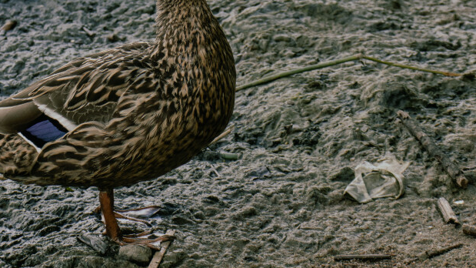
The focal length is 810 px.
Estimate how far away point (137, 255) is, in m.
3.990
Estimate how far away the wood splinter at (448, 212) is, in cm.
402.3
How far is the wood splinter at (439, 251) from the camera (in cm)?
377.0
